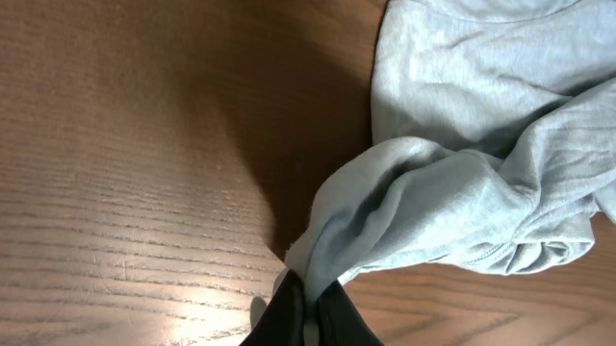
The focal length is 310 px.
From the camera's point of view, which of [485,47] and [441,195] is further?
[485,47]

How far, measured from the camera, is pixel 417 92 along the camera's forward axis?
0.672ft

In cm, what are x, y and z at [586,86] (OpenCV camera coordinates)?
(22.6, -7.2, 25.3)

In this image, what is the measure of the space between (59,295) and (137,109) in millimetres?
101

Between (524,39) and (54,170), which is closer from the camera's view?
(54,170)

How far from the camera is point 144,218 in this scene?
0.533 ft

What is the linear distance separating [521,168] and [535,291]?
118 mm

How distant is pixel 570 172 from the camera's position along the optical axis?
0.238m

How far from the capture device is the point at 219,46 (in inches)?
6.49

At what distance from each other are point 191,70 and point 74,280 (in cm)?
12.1

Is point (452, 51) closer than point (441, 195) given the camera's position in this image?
No

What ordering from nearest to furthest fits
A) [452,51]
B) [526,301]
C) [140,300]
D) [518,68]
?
[140,300] → [452,51] → [518,68] → [526,301]

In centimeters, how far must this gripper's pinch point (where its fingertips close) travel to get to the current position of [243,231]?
9.2

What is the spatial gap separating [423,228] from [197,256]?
0.417 ft

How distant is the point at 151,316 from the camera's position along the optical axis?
0.553ft

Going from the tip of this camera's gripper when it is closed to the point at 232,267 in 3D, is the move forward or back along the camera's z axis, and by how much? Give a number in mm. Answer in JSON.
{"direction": "forward", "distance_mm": 85}

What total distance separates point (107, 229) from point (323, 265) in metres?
0.124

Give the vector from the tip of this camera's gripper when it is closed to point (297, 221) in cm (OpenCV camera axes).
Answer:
(-0.7, -0.5, 9.4)

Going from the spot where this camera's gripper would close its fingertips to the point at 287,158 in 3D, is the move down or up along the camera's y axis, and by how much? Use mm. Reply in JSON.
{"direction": "up", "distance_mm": 43}

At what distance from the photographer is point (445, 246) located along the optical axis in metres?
0.199

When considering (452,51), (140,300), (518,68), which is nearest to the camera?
(140,300)

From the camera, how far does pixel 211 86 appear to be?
16.6 cm

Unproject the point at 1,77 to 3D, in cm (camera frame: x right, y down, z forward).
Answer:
(-13.7, -4.3, 13.8)

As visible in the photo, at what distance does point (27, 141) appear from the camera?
0.143 metres

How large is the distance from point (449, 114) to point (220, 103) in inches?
5.93

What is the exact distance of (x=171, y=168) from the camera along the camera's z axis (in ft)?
0.538

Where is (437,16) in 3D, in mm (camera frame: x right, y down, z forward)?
(82, -102, 201)
